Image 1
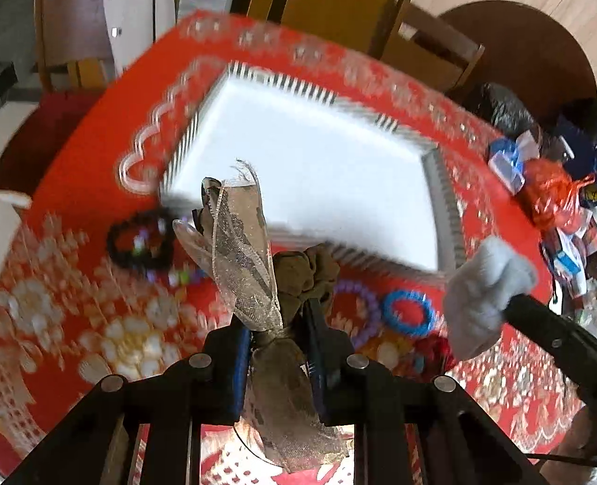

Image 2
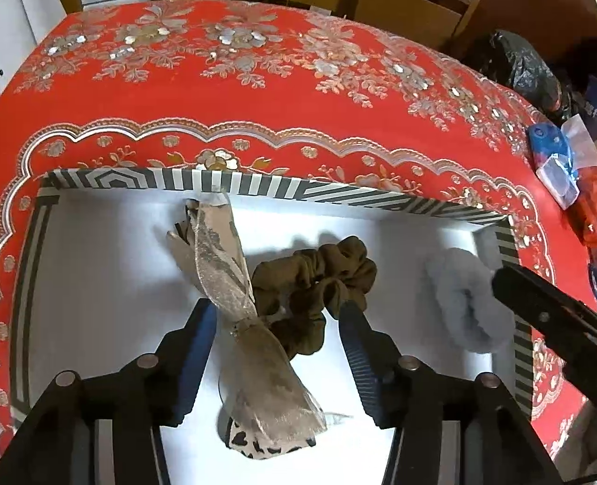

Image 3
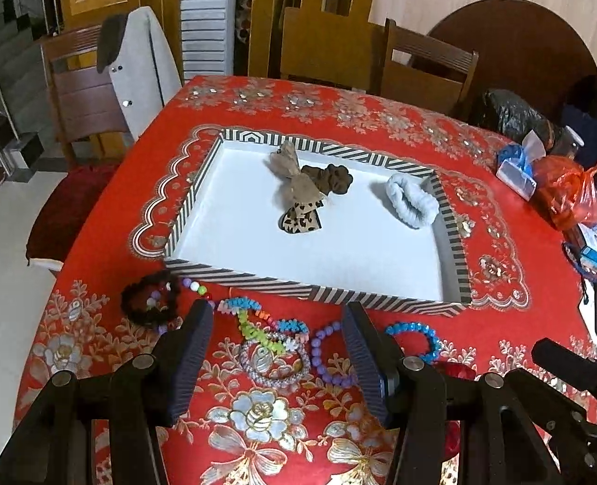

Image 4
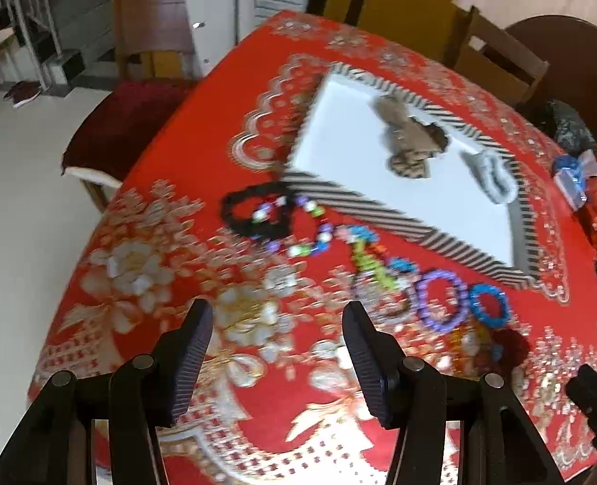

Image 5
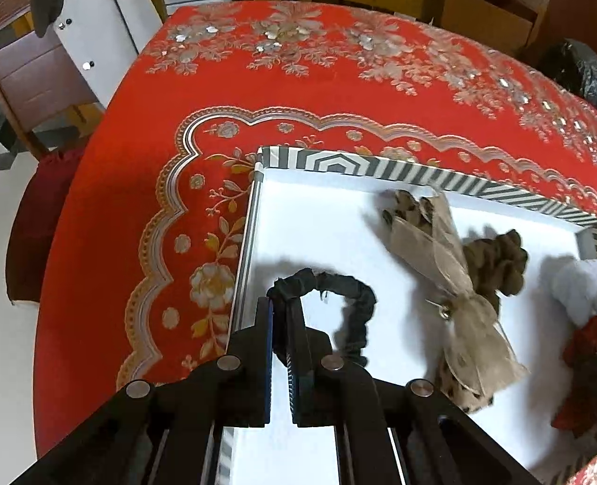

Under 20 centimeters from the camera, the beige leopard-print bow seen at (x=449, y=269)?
Yes.
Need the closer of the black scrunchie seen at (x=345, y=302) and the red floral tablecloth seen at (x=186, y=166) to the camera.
The black scrunchie.
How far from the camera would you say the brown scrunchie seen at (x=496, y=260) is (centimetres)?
About 15.5 centimeters.
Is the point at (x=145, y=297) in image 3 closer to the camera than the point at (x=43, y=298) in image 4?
Yes.
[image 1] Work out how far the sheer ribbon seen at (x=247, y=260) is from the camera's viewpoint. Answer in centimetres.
About 10.1 centimeters.
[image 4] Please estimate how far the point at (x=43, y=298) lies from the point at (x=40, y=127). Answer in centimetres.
About 109.3 centimeters.
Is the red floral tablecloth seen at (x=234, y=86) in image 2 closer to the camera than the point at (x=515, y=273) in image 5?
No.
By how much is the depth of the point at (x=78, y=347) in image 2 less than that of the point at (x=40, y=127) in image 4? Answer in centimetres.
96.4 centimeters.
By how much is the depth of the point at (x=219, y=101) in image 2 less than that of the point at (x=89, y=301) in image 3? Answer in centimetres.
4.3 centimeters.
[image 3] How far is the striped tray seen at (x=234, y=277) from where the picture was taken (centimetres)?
About 26.4 centimeters.
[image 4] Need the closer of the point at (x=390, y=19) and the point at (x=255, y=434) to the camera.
The point at (x=255, y=434).
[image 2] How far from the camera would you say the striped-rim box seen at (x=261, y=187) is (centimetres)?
About 15.2 centimeters.
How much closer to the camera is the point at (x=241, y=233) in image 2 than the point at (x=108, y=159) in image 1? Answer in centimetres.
7.9 centimeters.
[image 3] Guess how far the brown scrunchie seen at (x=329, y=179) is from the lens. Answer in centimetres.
About 37.6 centimeters.
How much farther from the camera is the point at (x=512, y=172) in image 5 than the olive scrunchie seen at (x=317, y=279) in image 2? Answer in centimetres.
6.1 centimeters.
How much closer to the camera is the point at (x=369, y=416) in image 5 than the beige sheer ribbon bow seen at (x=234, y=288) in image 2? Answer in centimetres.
6.7 centimeters.
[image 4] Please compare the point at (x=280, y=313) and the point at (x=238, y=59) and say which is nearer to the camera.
The point at (x=280, y=313).
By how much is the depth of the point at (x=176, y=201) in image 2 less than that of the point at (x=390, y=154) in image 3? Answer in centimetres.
32.2 centimeters.
